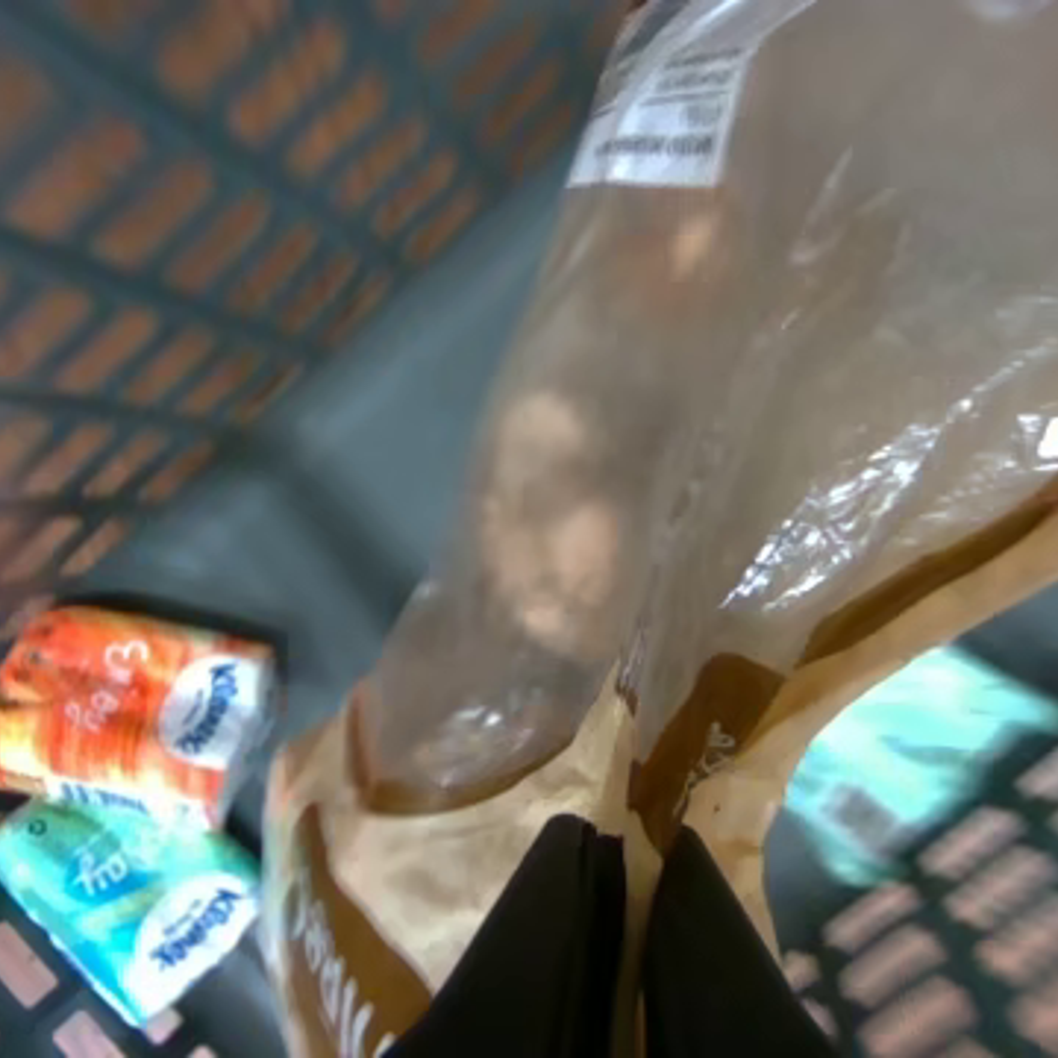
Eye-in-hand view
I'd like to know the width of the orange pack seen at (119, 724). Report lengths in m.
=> about 0.074 m
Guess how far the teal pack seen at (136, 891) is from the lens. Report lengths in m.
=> about 0.286 m
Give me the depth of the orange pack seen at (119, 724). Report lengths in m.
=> about 0.275 m
